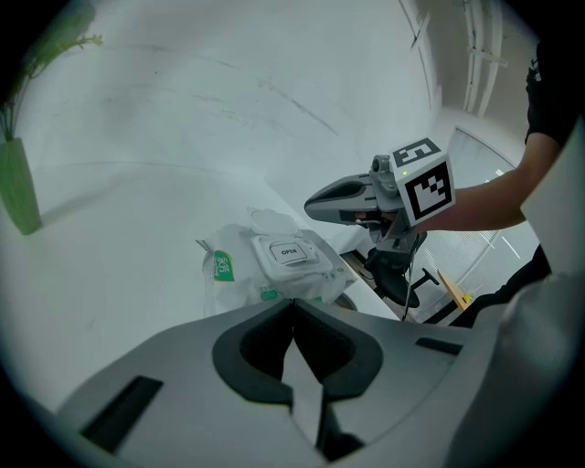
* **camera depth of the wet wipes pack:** 15 cm
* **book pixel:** not visible
